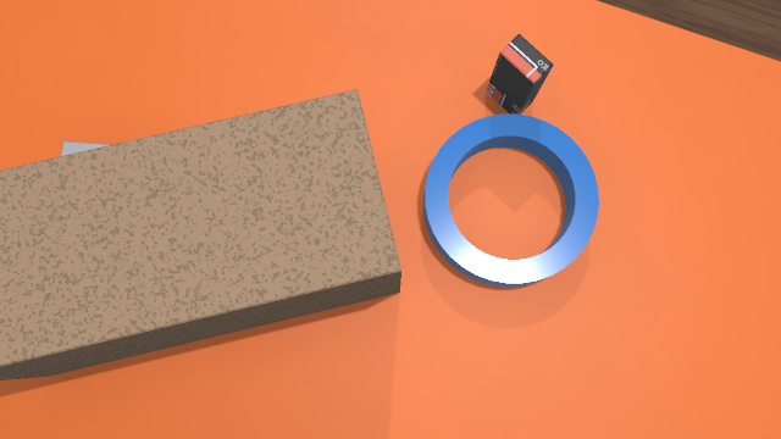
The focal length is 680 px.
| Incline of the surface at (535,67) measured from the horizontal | 0° |
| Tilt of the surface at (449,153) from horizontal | 0° |
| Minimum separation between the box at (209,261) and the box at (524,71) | 9 cm |
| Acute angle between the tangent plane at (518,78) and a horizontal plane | 89° |
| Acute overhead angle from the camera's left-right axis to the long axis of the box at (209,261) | 13° |
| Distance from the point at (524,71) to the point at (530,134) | 5 cm |
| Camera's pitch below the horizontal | 79° |
